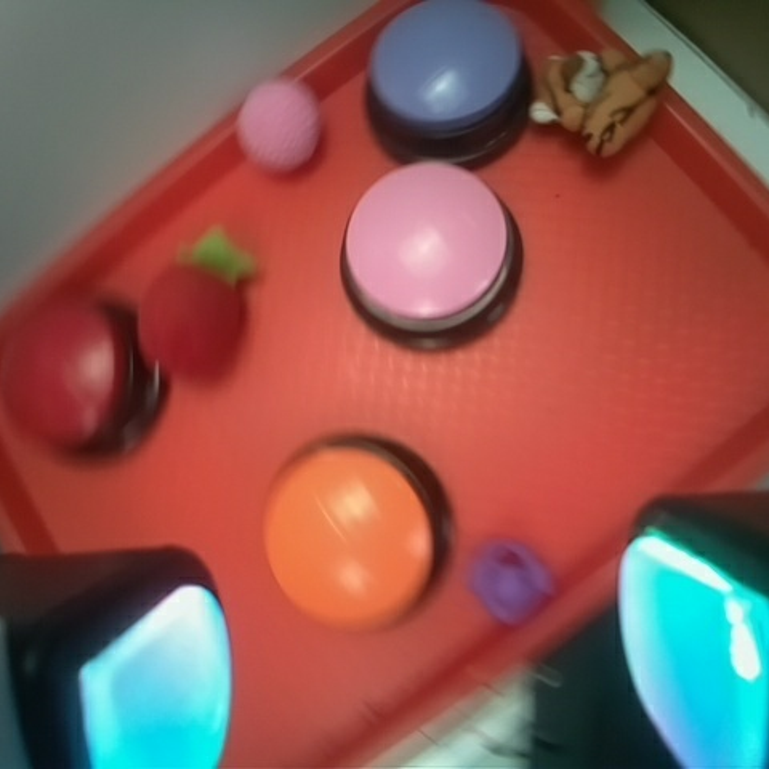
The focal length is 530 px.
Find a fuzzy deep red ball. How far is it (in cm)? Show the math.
Position in the image: (194, 321)
Edge pixels: (170, 372), (209, 273)
Apparent size = sqrt((209 - 170)^2 + (372 - 273)^2) = 106 px
Actual size ≈ 5.1 cm
Depth = focal length * actual size / apparent size = 530 * 5.1 / 106 = 25.5 cm
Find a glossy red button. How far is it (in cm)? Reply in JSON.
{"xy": [60, 374], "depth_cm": 24.8}
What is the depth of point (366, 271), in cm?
23.1
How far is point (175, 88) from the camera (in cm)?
25.4
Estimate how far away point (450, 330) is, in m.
0.239
